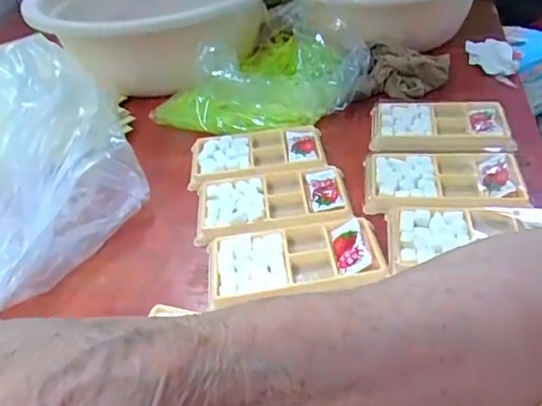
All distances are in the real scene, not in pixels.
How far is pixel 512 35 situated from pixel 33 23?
85.1 centimetres

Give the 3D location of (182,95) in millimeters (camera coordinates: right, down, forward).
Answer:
(-105, -127, 603)

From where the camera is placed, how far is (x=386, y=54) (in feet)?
1.94

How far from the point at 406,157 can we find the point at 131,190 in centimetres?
25.7

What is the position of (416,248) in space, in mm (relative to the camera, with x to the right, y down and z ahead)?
(112, 35, 393)

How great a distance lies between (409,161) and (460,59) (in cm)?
24.4

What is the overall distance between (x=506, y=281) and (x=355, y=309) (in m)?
0.07

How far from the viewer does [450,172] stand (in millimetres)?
464

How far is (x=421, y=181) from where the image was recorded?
0.45 metres

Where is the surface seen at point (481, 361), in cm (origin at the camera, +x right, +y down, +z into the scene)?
(7.9, 6.0, 19.3)

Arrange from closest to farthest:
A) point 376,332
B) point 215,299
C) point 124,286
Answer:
1. point 376,332
2. point 215,299
3. point 124,286

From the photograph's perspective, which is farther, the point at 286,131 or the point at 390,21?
the point at 390,21

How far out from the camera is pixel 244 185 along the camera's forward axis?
18.78 inches

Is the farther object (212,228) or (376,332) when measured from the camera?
(212,228)

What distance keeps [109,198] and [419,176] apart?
0.28 metres

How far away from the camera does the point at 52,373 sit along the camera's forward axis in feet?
0.40

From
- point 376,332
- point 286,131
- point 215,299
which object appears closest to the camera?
point 376,332

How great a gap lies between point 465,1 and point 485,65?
0.263 feet

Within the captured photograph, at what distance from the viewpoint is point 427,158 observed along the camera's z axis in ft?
1.55

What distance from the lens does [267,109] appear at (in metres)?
0.55

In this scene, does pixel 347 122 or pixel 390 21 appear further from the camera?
pixel 390 21

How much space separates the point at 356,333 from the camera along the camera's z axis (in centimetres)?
17.3

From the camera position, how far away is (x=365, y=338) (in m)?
0.17
